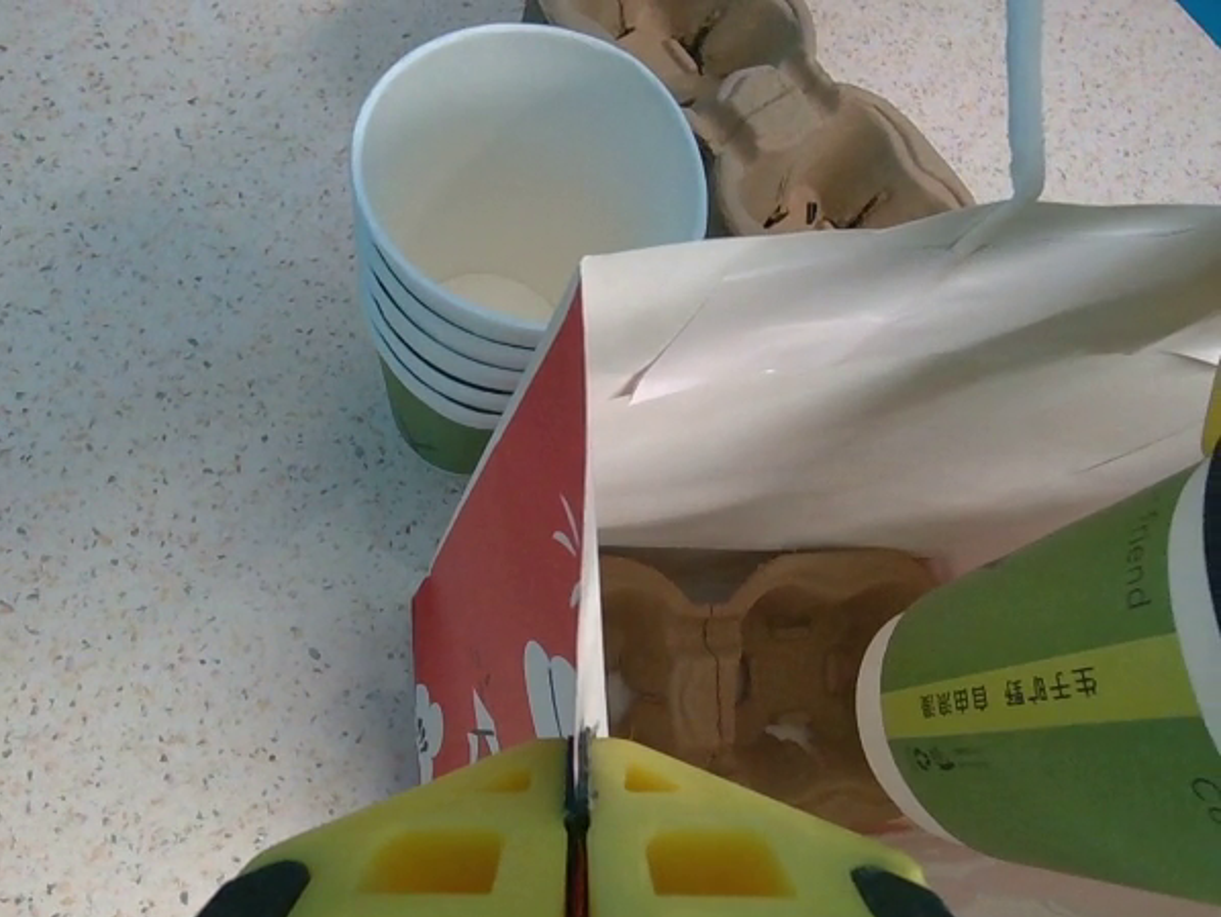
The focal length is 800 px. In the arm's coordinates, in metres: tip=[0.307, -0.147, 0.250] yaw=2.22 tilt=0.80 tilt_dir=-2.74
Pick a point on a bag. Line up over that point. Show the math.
Bag: at (874, 391)
Where the gripper would land: (434, 747)
Offset right in the picture ~ 0.078 m
Offset up in the picture ~ 0.079 m
Picture right, in the arm's axes = (cos(yaw), sin(yaw)) = (cos(2.22), sin(2.22)) = (-0.605, 0.797)
Picture up, in the arm's axes = (-sin(yaw), cos(yaw)) = (-0.797, -0.605)
Move = offset right * picture right + offset up * picture up = 0.078 * (-0.605, 0.797) + 0.079 * (-0.797, -0.605) = (-0.110, 0.014) m
New position = tip + move = (0.307, -0.147) + (-0.110, 0.014) = (0.197, -0.133) m
Length of the move = sqrt((-0.110)**2 + 0.014**2) = 0.111 m
Lined up already (within 0.02 m)? 0.111 >= 0.02, so no
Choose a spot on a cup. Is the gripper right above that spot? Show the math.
Cup: at (1058, 715)
Where the gripper would land: (434, 747)
Offset right in the picture ~ 0.089 m
Offset up in the picture ~ 0.009 m
Picture right, in the arm's axes = (cos(yaw), sin(yaw)) = (cos(2.22), sin(2.22)) = (-0.605, 0.797)
Picture up, in the arm's axes = (-sin(yaw), cos(yaw)) = (-0.797, -0.605)
Move = offset right * picture right + offset up * picture up = 0.089 * (-0.605, 0.797) + 0.009 * (-0.797, -0.605) = (-0.061, 0.065) m
New position = tip + move = (0.307, -0.147) + (-0.061, 0.065) = (0.246, -0.082) m
Length of the move = sqrt((-0.061)**2 + 0.065**2) = 0.089 m
Lined up (within 0.02 m)? 0.089 >= 0.02, so no
